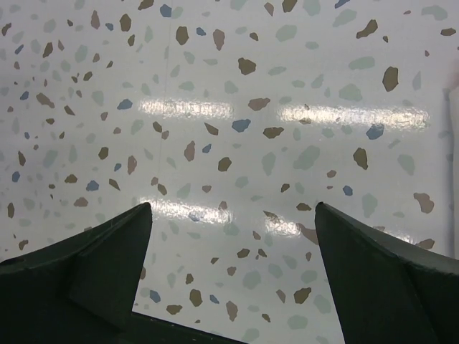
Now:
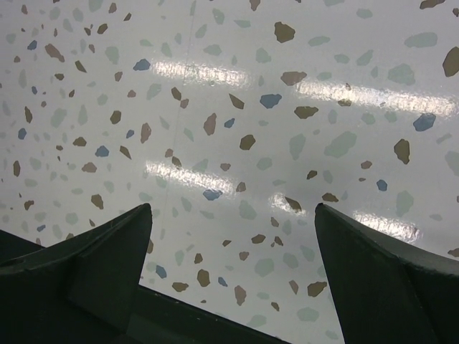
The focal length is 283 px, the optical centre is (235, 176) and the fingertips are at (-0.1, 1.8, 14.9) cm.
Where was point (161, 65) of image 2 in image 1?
[142, 103]
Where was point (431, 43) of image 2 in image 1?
[370, 65]
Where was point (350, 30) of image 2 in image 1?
[302, 59]
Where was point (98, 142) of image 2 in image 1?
[88, 177]
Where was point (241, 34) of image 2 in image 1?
[210, 70]
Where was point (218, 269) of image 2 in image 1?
[209, 287]
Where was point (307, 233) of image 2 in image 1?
[287, 243]
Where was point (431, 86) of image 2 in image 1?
[376, 100]
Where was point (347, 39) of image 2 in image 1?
[301, 67]
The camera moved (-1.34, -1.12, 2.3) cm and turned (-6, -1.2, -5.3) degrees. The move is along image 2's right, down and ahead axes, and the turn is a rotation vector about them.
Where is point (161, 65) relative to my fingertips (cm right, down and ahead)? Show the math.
Match in image 1: (142, 103)
Lens distortion: small
Corrected for the turn = (142, 103) rotated by (6, 1.2, 5.3) degrees = (154, 63)
Shift in x = 154 - 161 = -7 px, too small to triangulate
Depth: about 27.3 cm
Right of the camera = (x - centre x) * depth / focal length = (161 - 235) * 27.3 / 283 = -7.1 cm
Down from the camera = (y - centre y) * depth / focal length = (65 - 176) * 27.3 / 283 = -10.7 cm
Offset = (right, down, depth) - fingertips = (-7.1, -10.7, 27.3) - (-0.1, 1.8, 14.9) = (-7.0, -12.5, 12.4) cm
Between the fingers? no
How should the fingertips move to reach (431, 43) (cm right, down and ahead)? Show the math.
Match in image 1: (370, 65)
Lens distortion: small
Corrected for the turn = (370, 65) rotated by (6, 1.2, 5.3) degrees = (396, 42)
Shift in x = 396 - 431 = -35 px
Pixels from centre = 396 - 235 = 161 px
Depth = (focal length * move right - pixels from centre * move ahead) / shift = (283 * (-1.34) - 161 * 2.3) / (-35) = (-379.22 - 370.3) / (-35) = -749.52 / (-35) = 21.4 cm
Right of the camera: about 15.1 cm
Down from the camera: about -10.2 cm
Offset = (right, down, depth) - fingertips = (15.1, -10.2, 21.4) - (-0.1, 1.8, 14.9) = (15.2, -12.0, 6.5) cm
Between the fingers? no
